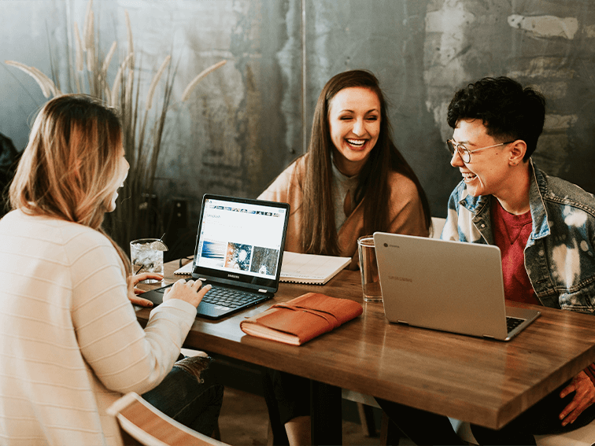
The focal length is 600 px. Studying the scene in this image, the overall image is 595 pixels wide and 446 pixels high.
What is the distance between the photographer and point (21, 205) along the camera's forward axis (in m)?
1.26

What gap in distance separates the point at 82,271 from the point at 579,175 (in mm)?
1930

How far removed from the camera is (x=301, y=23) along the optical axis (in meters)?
2.95

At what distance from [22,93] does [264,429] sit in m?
2.54

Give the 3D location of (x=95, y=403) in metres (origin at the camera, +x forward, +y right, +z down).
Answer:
(1.22, -0.41, 0.37)

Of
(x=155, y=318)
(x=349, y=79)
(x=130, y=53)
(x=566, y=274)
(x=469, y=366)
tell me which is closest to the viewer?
(x=469, y=366)

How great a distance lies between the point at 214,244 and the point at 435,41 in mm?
1401

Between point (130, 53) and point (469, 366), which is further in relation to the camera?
point (130, 53)

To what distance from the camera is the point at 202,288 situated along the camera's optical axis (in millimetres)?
1609

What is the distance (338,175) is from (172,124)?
1454 mm

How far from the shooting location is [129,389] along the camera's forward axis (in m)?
1.24

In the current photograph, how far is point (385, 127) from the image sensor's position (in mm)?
2302

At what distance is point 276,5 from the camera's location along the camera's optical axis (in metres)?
3.01

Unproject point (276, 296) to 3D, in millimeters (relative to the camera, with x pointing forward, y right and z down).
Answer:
(1685, -59, 207)

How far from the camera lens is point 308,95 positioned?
2.99 m

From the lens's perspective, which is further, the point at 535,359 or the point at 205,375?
the point at 205,375

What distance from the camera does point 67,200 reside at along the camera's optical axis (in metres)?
1.25

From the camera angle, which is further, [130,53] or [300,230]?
[130,53]

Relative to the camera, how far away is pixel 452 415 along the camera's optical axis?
3.41 feet

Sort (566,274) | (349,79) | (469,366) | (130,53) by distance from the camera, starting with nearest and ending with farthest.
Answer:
1. (469,366)
2. (566,274)
3. (349,79)
4. (130,53)

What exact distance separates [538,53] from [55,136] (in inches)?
73.3

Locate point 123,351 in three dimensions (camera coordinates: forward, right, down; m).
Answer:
(1.20, -0.35, 0.26)

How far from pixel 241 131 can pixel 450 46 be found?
4.05ft
